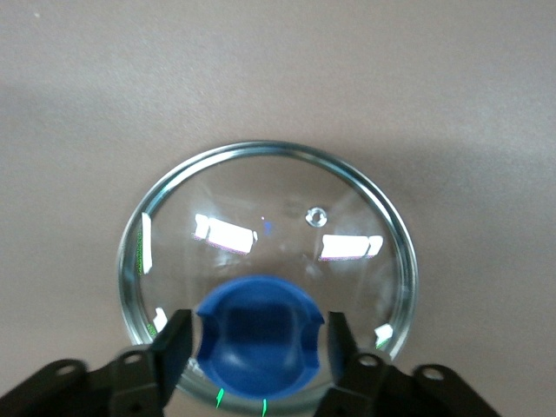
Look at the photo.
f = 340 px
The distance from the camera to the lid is 191 mm.
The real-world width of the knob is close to 52 mm.
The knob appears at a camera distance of 152 mm.
